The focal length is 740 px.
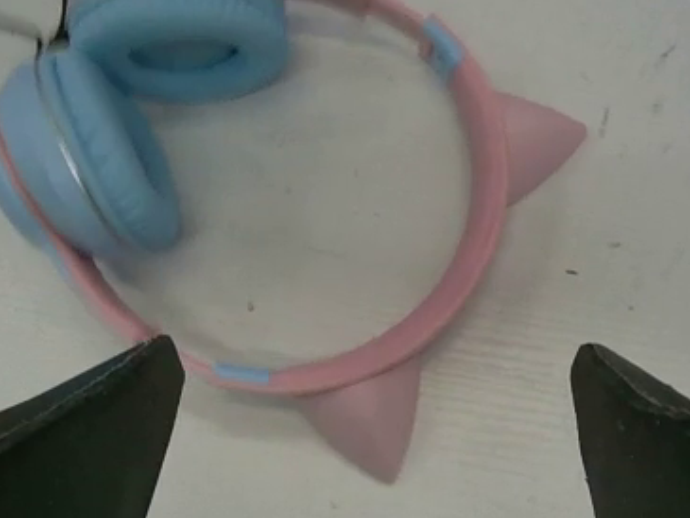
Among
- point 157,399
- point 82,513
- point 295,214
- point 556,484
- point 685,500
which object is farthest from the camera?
point 295,214

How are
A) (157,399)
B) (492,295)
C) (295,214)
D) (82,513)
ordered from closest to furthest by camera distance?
(82,513), (157,399), (492,295), (295,214)

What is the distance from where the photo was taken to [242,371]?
287 millimetres

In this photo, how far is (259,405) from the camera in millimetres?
298

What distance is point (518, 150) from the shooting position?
0.307 m

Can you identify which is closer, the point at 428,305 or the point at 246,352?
the point at 428,305

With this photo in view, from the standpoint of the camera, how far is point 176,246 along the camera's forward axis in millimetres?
319

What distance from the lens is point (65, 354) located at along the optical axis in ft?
1.032

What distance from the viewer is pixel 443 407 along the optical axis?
287 millimetres

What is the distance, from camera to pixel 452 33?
0.324 meters

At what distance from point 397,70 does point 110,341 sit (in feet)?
0.548

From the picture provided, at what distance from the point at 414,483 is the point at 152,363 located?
0.169m

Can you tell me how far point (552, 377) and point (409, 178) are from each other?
100 millimetres

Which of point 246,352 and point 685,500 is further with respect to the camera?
point 246,352

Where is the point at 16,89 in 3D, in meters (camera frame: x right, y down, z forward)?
(-0.115, -0.059, 0.269)

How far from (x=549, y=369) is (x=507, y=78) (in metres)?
0.125

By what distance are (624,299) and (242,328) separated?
0.154 metres

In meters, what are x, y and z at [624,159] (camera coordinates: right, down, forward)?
(0.116, -0.041, 0.300)

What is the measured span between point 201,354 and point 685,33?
0.807ft

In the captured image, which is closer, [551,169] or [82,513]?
[82,513]

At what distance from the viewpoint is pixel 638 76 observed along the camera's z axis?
1.009ft

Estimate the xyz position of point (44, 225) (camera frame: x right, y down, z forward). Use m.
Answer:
(-0.109, -0.012, 0.278)

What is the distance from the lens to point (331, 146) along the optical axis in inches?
12.59
